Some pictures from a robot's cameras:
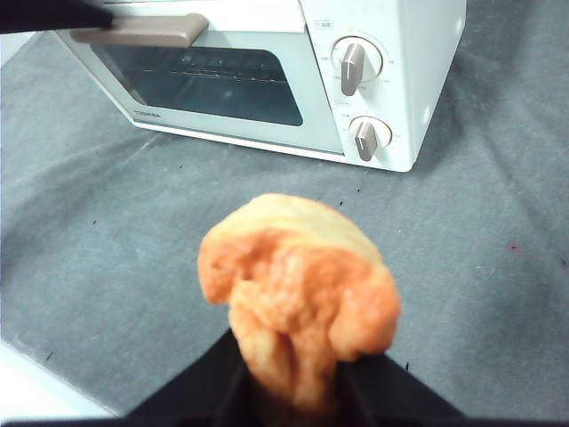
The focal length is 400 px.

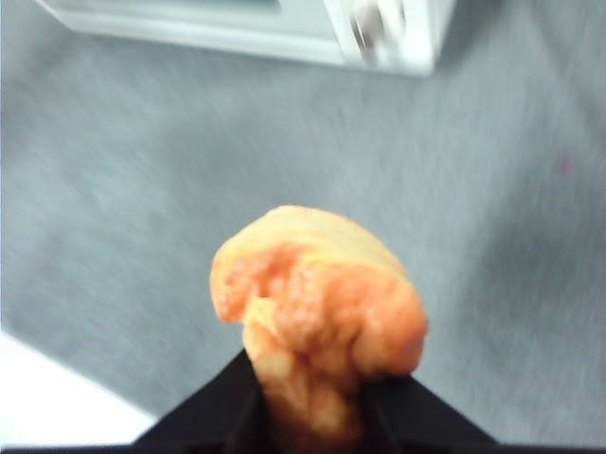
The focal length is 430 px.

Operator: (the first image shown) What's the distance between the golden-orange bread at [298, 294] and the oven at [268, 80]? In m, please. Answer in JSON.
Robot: {"answer_m": 0.298}
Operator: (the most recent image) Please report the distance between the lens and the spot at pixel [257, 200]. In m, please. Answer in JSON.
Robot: {"answer_m": 0.333}
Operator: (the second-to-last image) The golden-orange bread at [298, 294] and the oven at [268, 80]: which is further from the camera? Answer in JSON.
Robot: {"answer": "oven"}
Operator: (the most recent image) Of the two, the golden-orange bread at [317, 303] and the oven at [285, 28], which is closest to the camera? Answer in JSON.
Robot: {"answer": "golden-orange bread"}
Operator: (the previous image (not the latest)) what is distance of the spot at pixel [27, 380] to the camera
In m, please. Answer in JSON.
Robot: {"answer_m": 0.395}
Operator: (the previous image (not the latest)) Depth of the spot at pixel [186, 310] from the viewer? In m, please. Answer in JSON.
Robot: {"answer_m": 0.387}
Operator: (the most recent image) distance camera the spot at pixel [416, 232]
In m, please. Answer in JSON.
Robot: {"answer_m": 0.290}
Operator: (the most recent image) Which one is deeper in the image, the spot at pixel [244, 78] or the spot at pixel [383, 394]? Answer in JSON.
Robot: {"answer": "spot at pixel [244, 78]"}
